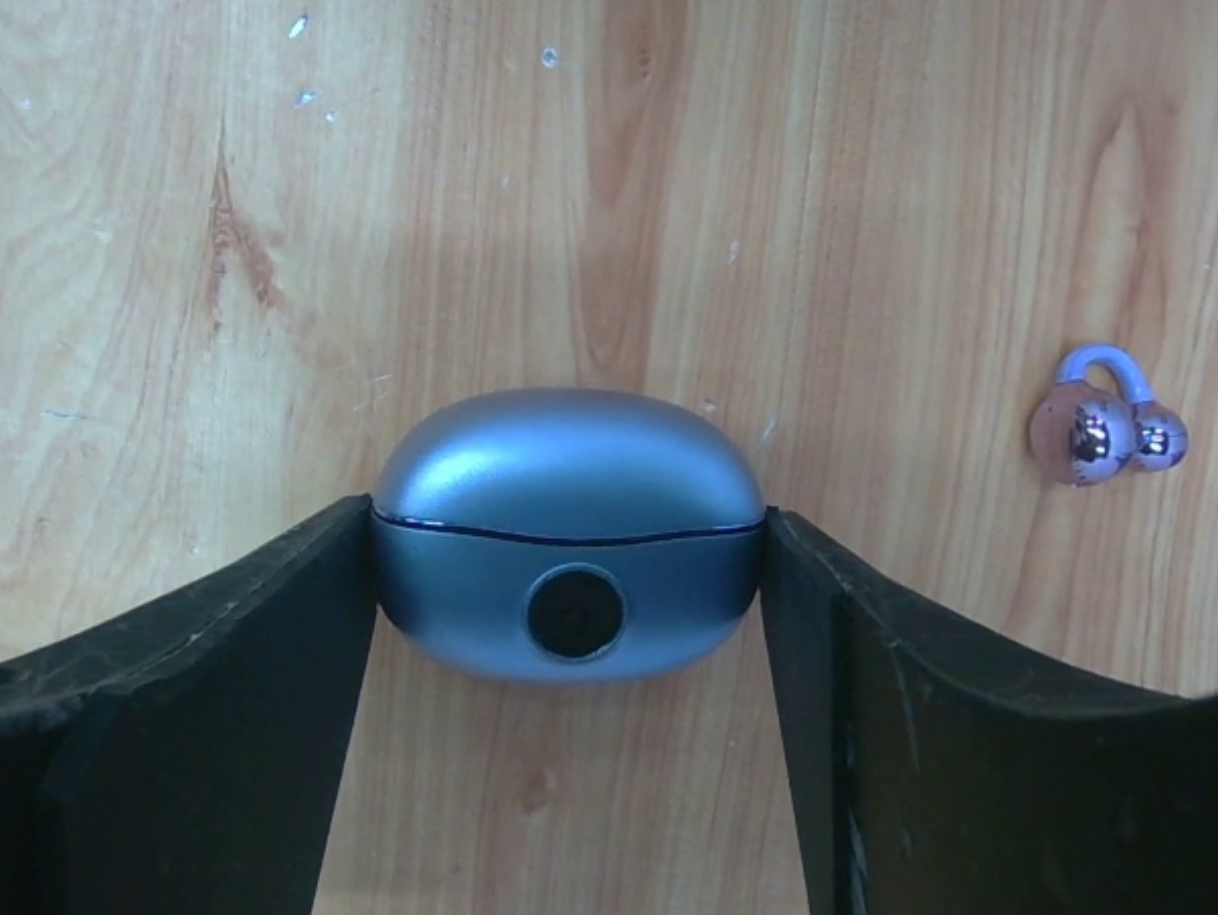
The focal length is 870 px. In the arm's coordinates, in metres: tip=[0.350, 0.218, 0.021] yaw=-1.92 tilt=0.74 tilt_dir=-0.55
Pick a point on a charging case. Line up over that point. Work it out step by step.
Charging case: at (565, 498)
Going straight down, the gripper lands at: (567, 529)
Gap right in the image ≈ -0.003 m
Gap up in the image ≈ 0.011 m
Image right, in the arm's axes = (cos(yaw), sin(yaw)) = (cos(-1.92), sin(-1.92)) = (-0.342, -0.940)
Image up, in the arm's axes = (-sin(yaw), cos(yaw)) = (0.940, -0.342)
Move = gap right · image right + gap up · image up = -0.003 · (-0.342, -0.940) + 0.011 · (0.940, -0.342) = (0.011, -0.001) m
New position = tip + move = (0.350, 0.218) + (0.011, -0.001) = (0.361, 0.217) m
Distance to move = √(0.011² + (-0.001)²) = 0.011 m
Lined up to begin with (within 0.02 m)? 0.011 < 0.02, so yes
